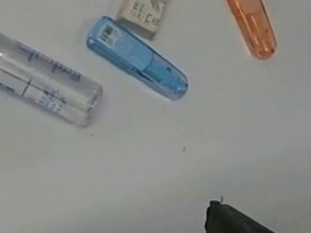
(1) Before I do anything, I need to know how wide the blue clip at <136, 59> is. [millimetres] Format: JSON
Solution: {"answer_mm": 26}
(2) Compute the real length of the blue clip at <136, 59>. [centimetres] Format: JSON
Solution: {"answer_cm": 8.4}
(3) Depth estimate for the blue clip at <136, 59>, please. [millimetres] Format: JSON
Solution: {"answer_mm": 390}
